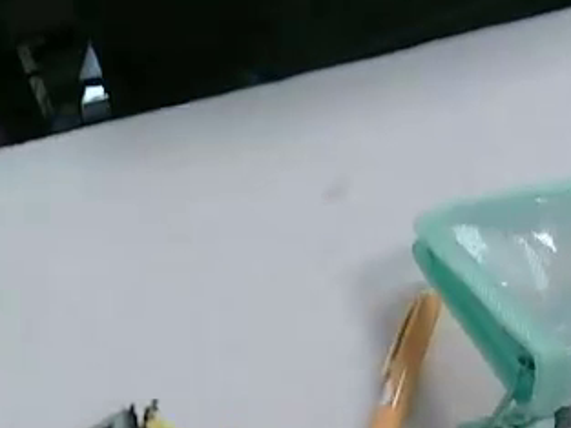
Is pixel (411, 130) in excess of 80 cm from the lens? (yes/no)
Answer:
no
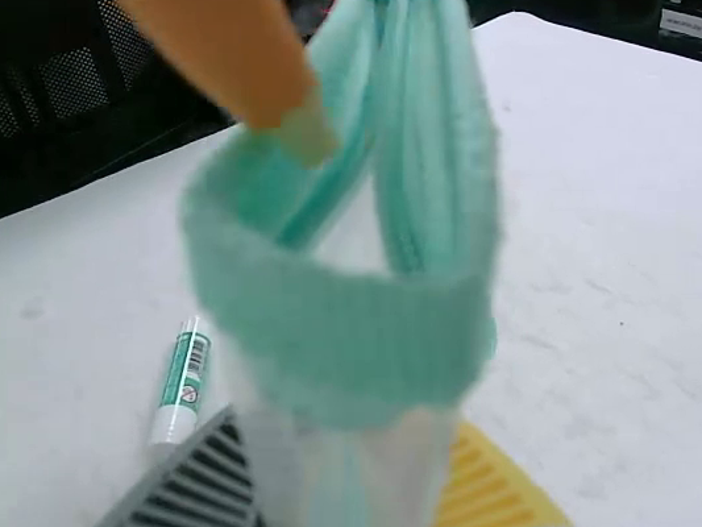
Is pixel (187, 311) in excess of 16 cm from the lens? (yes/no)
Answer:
yes
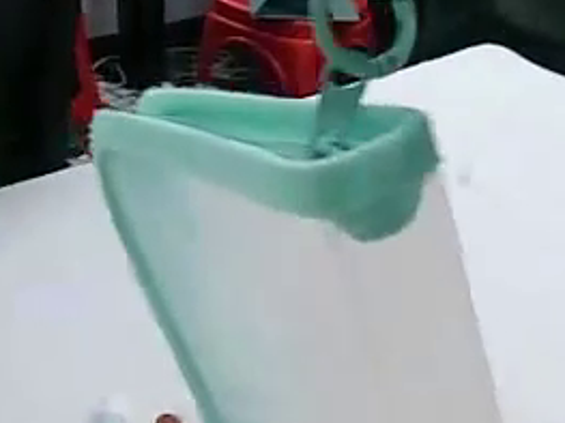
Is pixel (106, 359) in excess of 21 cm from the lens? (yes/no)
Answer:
yes
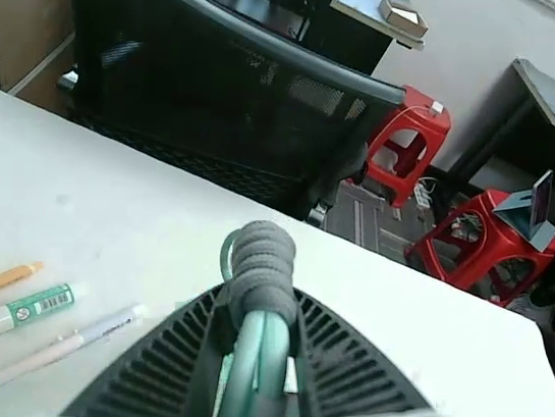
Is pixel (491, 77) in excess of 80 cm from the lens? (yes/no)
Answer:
yes
